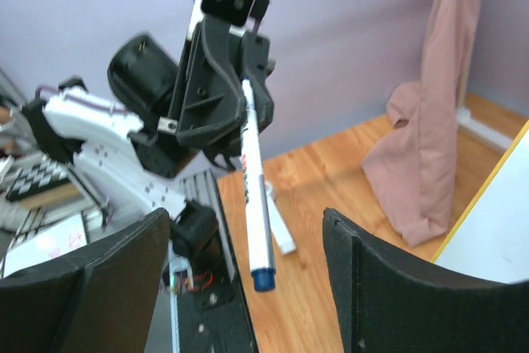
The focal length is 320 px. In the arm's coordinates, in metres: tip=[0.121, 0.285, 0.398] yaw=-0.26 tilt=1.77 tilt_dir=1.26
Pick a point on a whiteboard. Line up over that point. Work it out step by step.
Whiteboard: at (509, 246)
Spot straight below the gripper: below the image
Gap right in the image ≈ 0.249 m
Gap up in the image ≈ 0.136 m
Image right, in the arm's axes = (cos(yaw), sin(yaw)) = (cos(-0.26), sin(-0.26)) = (0.966, -0.257)
Image up, in the arm's axes = (-sin(yaw), cos(yaw)) = (0.257, 0.966)
Move = gap right * image right + gap up * image up = 0.249 * (0.966, -0.257) + 0.136 * (0.257, 0.966) = (0.275, 0.067) m
Goal = tip + move = (0.121, 0.285) + (0.275, 0.067) = (0.396, 0.352) m
Distance to move = sqrt(0.275^2 + 0.067^2) = 0.283 m
Lined up before moving (within 0.02 m)? 0.283 >= 0.02, so no
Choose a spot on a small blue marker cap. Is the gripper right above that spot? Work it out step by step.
Small blue marker cap: at (262, 275)
Spot straight below the gripper: below the image
Gap right in the image ≈ 0.008 m
Gap up in the image ≈ -0.034 m (measured in the arm's xy plane; from this camera angle, the point appears above the landing spot)
Image right, in the arm's axes = (cos(yaw), sin(yaw)) = (cos(-0.26), sin(-0.26)) = (0.966, -0.257)
Image up, in the arm's axes = (-sin(yaw), cos(yaw)) = (0.257, 0.966)
Move = gap right * image right + gap up * image up = 0.008 * (0.966, -0.257) + (-0.034) * (0.257, 0.966) = (-0.001, -0.035) m
Goal = tip + move = (0.121, 0.285) + (-0.001, -0.035) = (0.120, 0.250) m
Distance to move = sqrt((-0.001)^2 + (-0.035)^2) = 0.035 m
Lined up (within 0.02 m)? 0.035 >= 0.02, so no
